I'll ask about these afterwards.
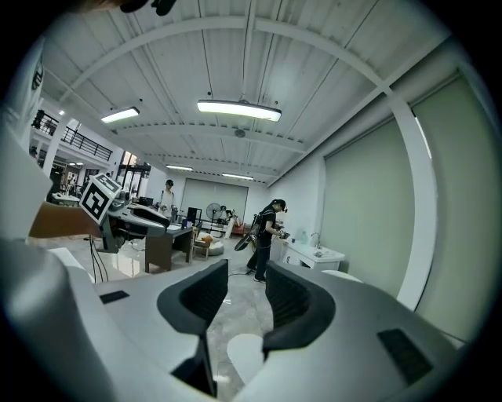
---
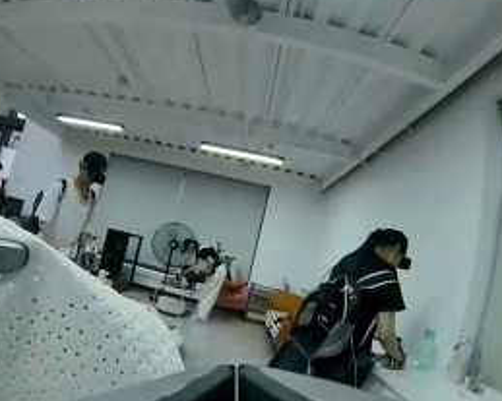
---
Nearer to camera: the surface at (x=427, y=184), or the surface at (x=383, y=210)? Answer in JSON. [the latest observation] {"result": "surface at (x=427, y=184)"}
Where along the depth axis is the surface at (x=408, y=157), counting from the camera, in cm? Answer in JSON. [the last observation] {"result_cm": 264}
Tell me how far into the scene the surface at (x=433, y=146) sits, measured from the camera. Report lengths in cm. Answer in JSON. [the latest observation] {"result_cm": 224}
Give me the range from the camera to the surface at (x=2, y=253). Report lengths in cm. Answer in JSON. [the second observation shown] {"result_cm": 20}
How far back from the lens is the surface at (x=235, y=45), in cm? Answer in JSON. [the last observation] {"result_cm": 237}
